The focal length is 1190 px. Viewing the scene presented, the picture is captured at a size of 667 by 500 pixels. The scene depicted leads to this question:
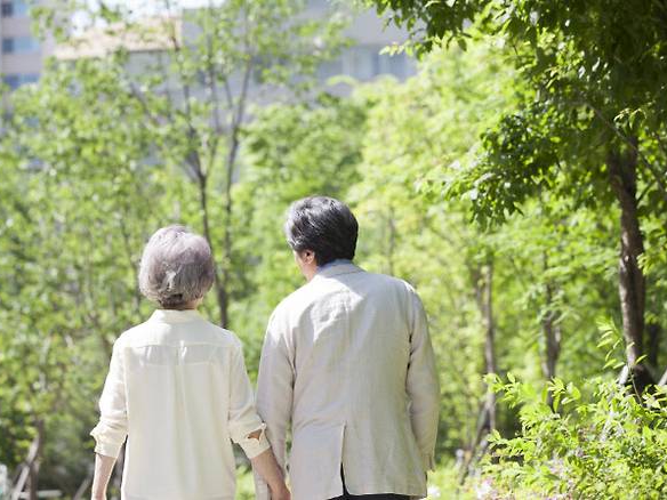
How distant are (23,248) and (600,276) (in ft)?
40.0

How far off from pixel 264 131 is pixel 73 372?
23.0ft

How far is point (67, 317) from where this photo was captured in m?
22.6

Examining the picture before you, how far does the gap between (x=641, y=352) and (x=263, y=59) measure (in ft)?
38.4

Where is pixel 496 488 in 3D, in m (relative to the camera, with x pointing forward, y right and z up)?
(6.08, 0.83, -1.21)

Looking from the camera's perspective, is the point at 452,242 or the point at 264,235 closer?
the point at 452,242

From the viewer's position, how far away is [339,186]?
27.5 m

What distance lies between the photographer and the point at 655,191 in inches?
324

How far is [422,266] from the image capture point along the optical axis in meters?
20.8

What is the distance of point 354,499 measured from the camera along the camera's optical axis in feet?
14.6

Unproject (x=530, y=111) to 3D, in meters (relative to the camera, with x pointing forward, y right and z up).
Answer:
(7.58, 1.25, 0.88)

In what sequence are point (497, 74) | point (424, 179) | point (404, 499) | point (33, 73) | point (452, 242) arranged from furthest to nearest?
point (33, 73)
point (452, 242)
point (497, 74)
point (424, 179)
point (404, 499)

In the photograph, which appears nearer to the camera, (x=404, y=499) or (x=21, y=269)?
(x=404, y=499)

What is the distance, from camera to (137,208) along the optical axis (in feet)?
66.7

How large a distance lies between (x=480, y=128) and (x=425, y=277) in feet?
41.2

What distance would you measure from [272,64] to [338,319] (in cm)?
1454

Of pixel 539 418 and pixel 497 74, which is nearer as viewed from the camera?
pixel 539 418

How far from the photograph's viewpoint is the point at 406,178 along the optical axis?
49.2 ft

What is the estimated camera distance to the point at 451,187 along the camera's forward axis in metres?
7.54

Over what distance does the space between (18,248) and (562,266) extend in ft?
41.9

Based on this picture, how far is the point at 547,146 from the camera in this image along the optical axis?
7.37 metres

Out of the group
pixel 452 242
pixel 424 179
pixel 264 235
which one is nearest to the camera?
pixel 424 179

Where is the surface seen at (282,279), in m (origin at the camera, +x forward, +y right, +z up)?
(26.73, -1.14, -0.65)
